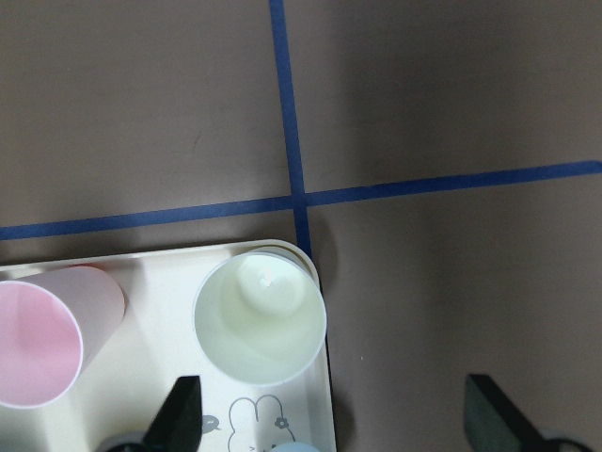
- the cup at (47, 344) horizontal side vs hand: left
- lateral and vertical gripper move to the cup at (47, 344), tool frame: 19.0 centimetres left, 3.8 centimetres down
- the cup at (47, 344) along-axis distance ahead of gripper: 13.5 centimetres
